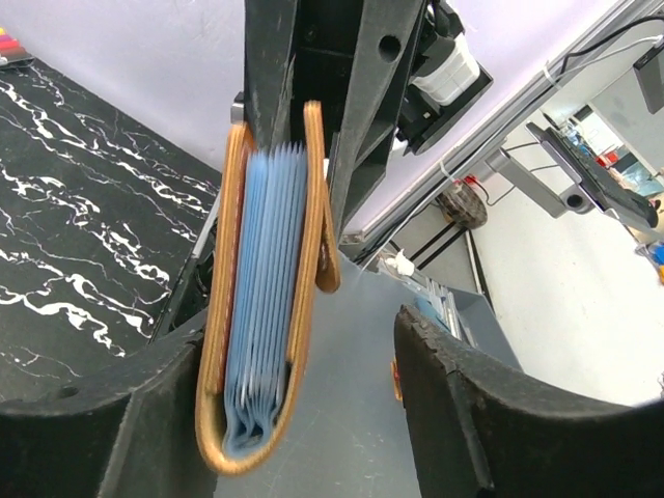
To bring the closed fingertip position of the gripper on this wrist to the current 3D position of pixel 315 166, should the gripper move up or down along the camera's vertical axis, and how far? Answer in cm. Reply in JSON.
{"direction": "up", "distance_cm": 3.7}

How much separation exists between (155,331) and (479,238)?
3.306 m

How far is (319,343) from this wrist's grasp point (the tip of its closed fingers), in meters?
0.552

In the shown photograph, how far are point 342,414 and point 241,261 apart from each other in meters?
0.586

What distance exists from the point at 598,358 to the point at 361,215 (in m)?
2.091

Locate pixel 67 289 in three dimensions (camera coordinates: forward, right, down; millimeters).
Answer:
(485, -292, 45)

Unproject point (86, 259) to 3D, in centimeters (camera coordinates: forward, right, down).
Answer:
(52.1, -29.1, 1.3)

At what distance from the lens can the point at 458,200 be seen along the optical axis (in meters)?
1.857

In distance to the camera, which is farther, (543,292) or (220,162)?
(543,292)

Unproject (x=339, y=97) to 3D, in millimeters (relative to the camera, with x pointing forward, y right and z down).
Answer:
(198, 3, -67)

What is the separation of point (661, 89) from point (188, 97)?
69.6 cm

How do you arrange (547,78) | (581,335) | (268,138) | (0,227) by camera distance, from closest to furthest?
(268,138) → (0,227) → (547,78) → (581,335)

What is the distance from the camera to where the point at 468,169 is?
767mm

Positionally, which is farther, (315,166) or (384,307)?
(384,307)

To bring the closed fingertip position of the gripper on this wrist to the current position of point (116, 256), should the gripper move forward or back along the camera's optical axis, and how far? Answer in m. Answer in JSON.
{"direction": "forward", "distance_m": 0.401}

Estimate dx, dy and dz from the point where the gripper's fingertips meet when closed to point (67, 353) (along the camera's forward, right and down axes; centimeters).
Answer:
(29.5, -26.2, 8.7)

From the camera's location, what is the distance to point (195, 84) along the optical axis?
71.7 centimetres

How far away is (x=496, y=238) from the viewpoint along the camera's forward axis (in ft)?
11.119

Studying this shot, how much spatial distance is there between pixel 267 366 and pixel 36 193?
22.27 inches

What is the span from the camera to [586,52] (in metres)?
0.596

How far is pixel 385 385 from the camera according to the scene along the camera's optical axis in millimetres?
726

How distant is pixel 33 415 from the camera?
0.045m

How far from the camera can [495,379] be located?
80 mm

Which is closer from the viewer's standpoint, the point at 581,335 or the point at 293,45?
the point at 293,45

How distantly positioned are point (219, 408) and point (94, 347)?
0.442m

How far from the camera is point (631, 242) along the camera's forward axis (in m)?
2.542

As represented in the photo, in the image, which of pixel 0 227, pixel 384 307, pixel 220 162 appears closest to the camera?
pixel 0 227
